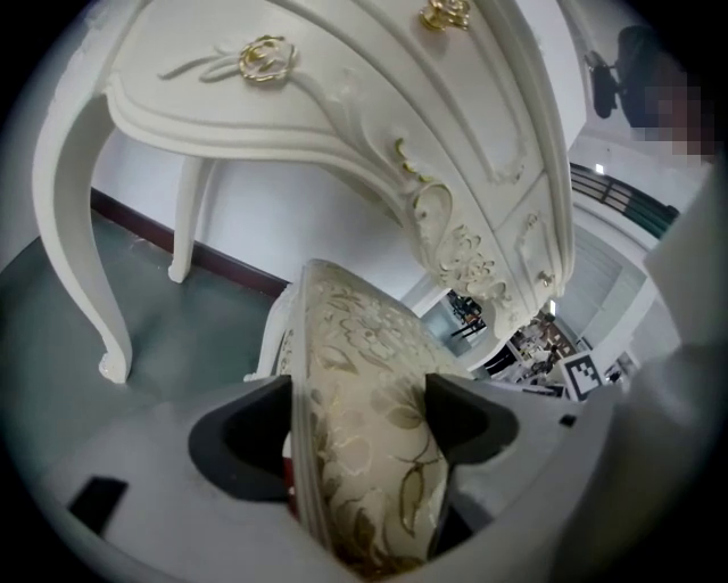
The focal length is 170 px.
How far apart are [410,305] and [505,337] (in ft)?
1.41

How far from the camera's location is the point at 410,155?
0.295 ft

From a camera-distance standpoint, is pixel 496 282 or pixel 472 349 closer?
pixel 496 282

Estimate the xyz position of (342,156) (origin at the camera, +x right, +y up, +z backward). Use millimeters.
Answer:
(-12, 78, -84)

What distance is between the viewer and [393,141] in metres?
0.08

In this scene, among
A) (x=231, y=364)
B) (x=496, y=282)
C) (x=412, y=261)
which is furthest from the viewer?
(x=412, y=261)

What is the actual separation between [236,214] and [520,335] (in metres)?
3.40

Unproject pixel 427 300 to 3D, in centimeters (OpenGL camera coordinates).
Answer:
(29.1, -3.7, -75.1)

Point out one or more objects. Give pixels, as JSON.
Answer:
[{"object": "cushion", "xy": [365, 420]}]

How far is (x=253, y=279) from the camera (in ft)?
1.98

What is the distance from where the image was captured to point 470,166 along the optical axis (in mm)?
111

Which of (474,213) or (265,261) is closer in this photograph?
(474,213)

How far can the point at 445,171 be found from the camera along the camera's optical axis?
0.11 metres

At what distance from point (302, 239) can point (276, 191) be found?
0.573 feet

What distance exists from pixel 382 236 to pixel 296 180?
344 mm

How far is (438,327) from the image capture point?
191.0 cm

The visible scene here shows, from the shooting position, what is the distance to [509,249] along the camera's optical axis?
19.2 centimetres

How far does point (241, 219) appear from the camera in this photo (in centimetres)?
45.9
